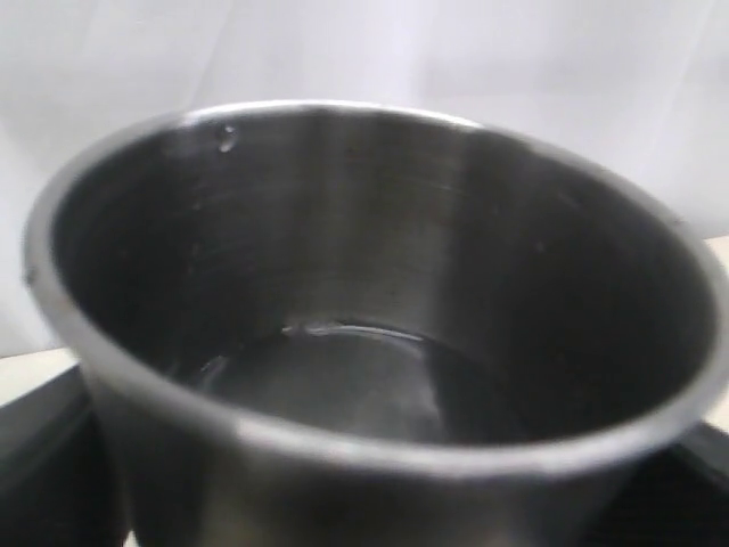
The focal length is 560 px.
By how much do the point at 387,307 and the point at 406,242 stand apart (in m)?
0.018

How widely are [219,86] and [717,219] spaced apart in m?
0.369

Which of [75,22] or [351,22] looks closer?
[75,22]

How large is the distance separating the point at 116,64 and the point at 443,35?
0.139m

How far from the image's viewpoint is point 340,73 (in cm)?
24.6

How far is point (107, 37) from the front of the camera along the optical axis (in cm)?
20.6

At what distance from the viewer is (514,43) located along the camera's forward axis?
0.892 ft

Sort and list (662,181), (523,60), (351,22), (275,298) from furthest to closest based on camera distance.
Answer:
(662,181) → (523,60) → (351,22) → (275,298)

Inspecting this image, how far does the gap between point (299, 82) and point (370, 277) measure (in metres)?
0.133

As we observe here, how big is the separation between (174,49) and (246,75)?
1.15 inches

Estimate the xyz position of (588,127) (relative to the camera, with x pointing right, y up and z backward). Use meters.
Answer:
(0.128, 0.069, -0.319)

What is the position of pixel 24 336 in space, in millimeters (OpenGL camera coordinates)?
(-152, -40, -255)

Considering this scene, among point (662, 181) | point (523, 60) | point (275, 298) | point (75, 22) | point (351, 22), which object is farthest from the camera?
point (662, 181)

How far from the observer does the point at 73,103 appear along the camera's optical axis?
21.6cm

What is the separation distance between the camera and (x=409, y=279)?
0.137m

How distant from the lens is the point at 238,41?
0.731ft

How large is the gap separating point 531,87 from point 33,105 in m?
0.226

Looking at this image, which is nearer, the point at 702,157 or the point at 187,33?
the point at 187,33

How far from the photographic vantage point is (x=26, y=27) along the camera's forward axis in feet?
0.641

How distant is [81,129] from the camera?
0.732 feet

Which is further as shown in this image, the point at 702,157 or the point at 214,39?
the point at 702,157

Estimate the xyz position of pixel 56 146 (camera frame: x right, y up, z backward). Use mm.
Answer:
(-121, 40, -224)

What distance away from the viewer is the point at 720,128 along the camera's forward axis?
0.365 meters
